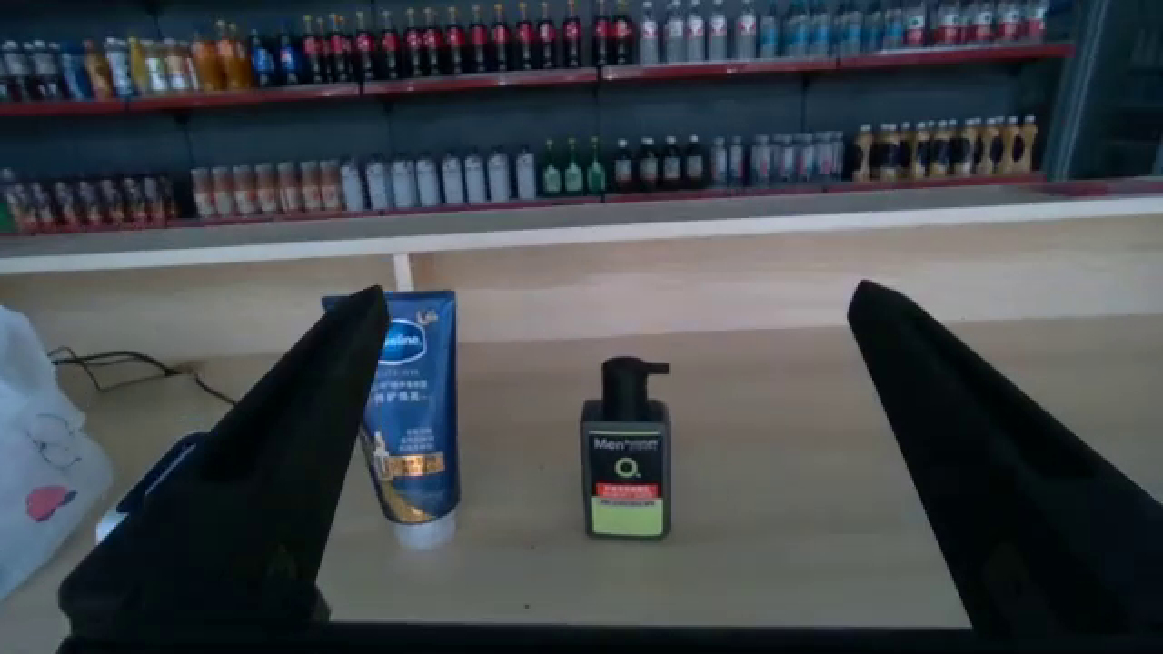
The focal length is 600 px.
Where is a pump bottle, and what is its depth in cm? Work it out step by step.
Location: (626, 453)
Edges: (582, 447), (667, 447)
Apparent size = 667 - 582 = 85 px
True size: about 5.7 cm
Distance from the camera = focal length * true size / apparent size = 600 * 5.7 / 85 = 40.2 cm
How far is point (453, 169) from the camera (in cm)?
205.8
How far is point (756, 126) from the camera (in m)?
2.08
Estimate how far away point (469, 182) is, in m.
2.08
